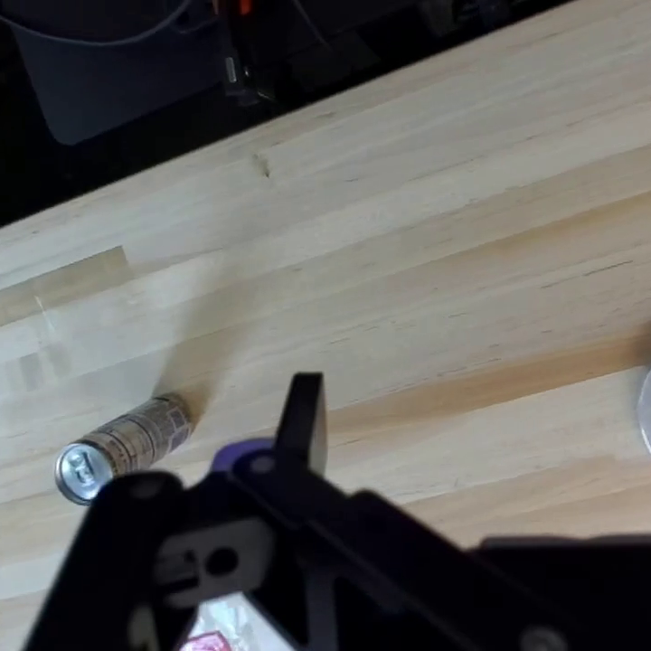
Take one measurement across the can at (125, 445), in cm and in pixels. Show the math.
Physical size ≈ 13.6 cm
Opposite edges: (58, 487), (188, 407)
Size in the image = √((188 - 58)² + (487 - 407)²) = 153 px
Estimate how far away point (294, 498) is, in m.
0.101
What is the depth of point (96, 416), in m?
0.655
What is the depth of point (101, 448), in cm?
51.7
